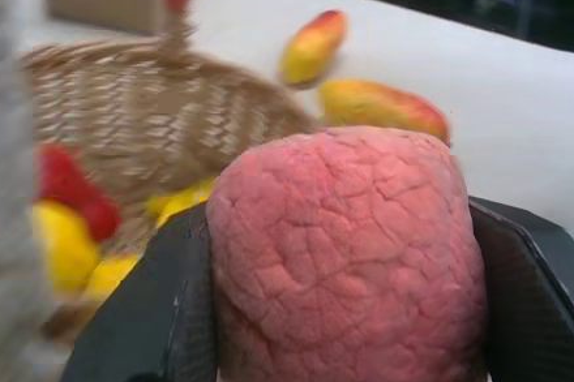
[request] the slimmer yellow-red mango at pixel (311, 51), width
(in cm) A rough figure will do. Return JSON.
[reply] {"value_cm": 5}
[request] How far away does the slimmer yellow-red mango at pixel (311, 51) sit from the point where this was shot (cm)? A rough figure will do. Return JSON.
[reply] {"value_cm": 51}
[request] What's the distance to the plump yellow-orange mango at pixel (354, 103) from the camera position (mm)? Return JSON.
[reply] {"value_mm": 434}
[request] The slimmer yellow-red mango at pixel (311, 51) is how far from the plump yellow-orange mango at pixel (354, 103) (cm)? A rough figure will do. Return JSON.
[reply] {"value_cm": 11}
